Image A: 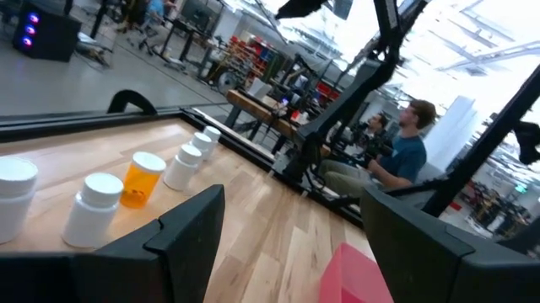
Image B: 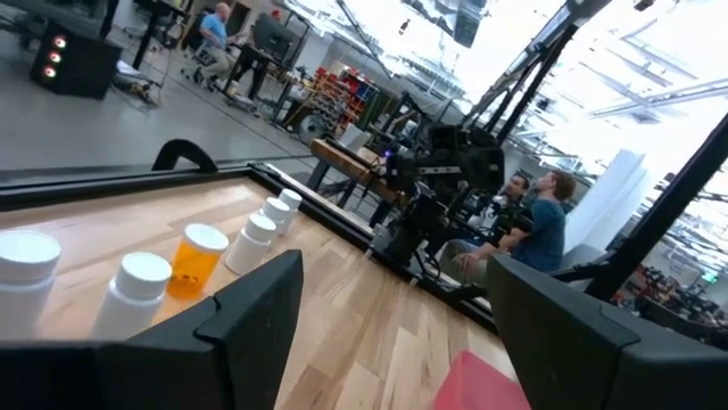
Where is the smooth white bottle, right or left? left
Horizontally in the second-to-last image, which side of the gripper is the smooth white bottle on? left
